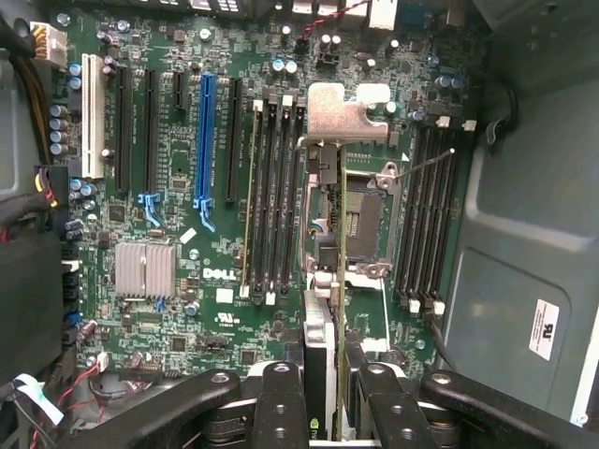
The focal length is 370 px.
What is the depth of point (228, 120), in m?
0.271
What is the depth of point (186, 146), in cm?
27.9
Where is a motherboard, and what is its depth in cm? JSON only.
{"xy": [221, 210], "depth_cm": 28.8}
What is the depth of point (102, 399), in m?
0.312
